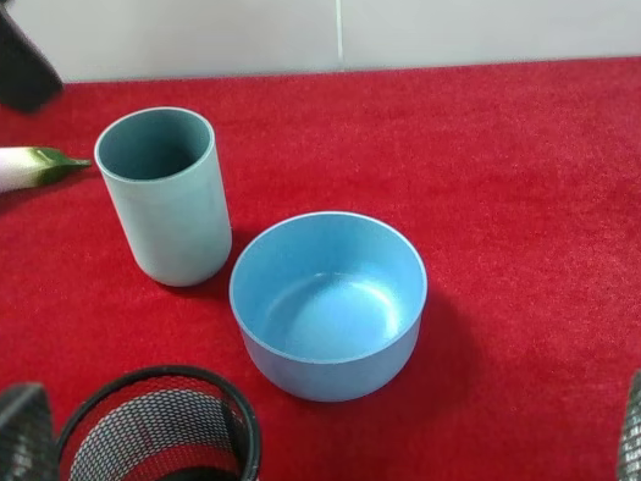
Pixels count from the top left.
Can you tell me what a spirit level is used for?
It is used to check whether a surface is perfectly horizontal or vertical.
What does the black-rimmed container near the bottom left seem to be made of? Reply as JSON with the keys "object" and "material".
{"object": "black-rimmed container", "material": "mesh, probably metal"}
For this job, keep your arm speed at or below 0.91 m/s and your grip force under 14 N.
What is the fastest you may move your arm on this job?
0.91 m/s
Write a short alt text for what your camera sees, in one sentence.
A pale green cup, a blue bowl and a black mesh container on a red cloth.
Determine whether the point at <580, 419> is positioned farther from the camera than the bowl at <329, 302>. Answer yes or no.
no
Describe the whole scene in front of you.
I see a red cloth surface with a pale, light-coloured wall behind it. An empty pale green cup stands behind and to the left of an empty light blue bowl, and a black mesh container is at the bottom left. The end of a whitish object with a green tip shows at the left edge, and blurry dark parts show at the edges of the view.
